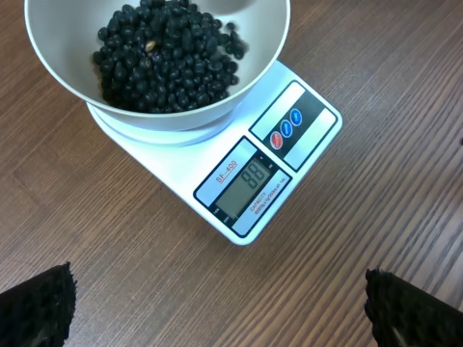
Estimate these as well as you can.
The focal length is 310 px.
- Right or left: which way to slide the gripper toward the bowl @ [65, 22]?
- Left
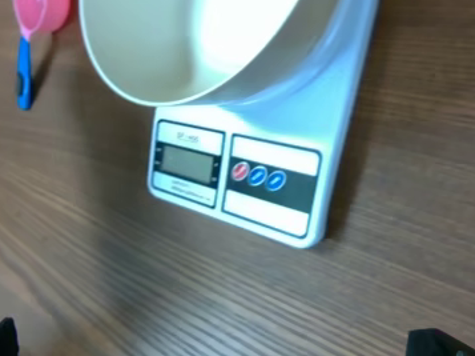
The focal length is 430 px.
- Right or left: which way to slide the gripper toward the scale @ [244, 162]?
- Right
